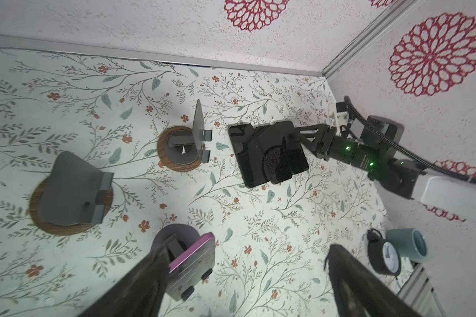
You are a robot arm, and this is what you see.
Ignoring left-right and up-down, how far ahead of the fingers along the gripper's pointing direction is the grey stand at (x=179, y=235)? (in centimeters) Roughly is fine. about 17 cm
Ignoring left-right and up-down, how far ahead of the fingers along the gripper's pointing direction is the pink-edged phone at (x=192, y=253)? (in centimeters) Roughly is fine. about 7 cm
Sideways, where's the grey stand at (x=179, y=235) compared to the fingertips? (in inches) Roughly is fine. 5 in left
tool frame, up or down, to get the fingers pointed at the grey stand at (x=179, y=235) down
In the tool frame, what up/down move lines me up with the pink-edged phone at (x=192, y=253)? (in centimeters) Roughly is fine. 10 cm down
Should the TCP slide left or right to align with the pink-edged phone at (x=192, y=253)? left
